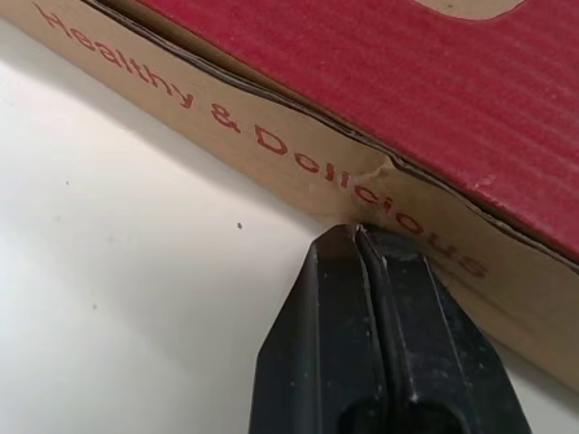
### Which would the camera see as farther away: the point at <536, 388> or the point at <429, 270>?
point at <536, 388>

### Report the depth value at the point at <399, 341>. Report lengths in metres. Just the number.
0.063

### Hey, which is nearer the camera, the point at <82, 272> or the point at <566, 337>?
point at <566, 337>

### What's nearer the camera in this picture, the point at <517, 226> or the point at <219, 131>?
point at <517, 226>

